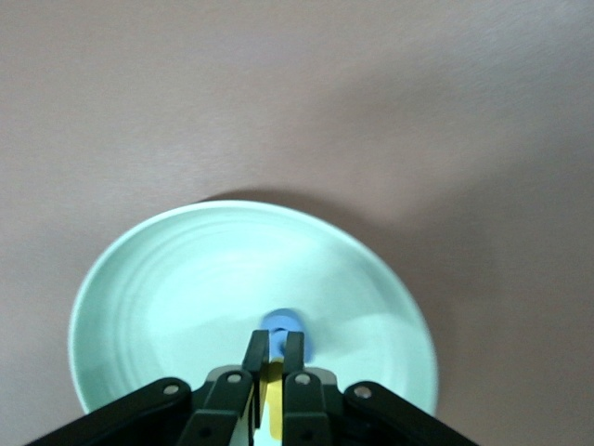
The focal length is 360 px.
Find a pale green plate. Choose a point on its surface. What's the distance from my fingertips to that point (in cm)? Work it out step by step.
Where the fingertips would meet: pixel (277, 363), depth ~ 16.4 cm
Pale green plate: pixel (172, 301), depth ~ 21.1 cm
Ahead = object depth - fingertip depth = 21.1 - 16.4 = 4.7 cm
Right of the fingertips ~ -6.5 cm
Down from the fingertips ~ -1.8 cm
Total distance = sqrt(ahead**2 + right**2 + down**2) = sqrt(4.7**2 + (-6.5)**2 + (-1.8)**2) = 8.2 cm
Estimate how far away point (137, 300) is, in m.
0.211
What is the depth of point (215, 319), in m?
0.211
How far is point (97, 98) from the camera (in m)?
0.191
